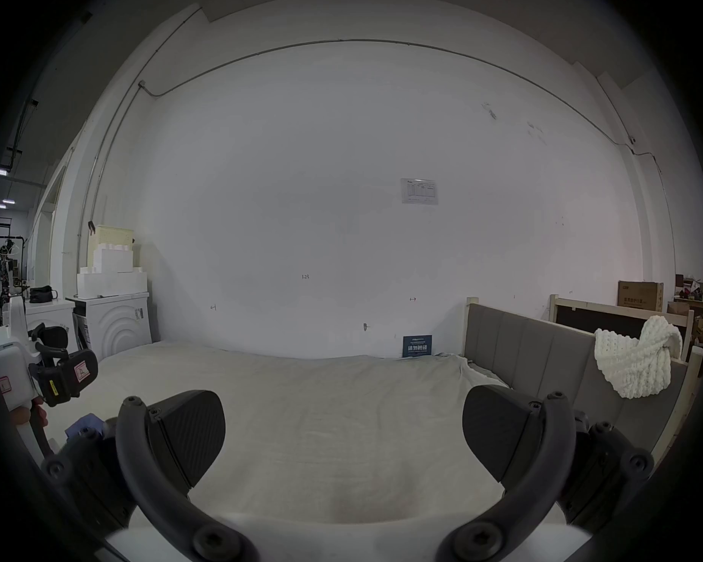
Of pixel (274, 368) and pixel (360, 317), the lower depth value goes to pixel (274, 368).
The segment joining pixel (360, 317) and pixel (449, 402) has a length of 67.5 centimeters.
The distance from the camera to pixel (443, 458) is 38.7 centimeters.
Relative to the camera, pixel (449, 243) sits at a depth of 117.8 centimeters.
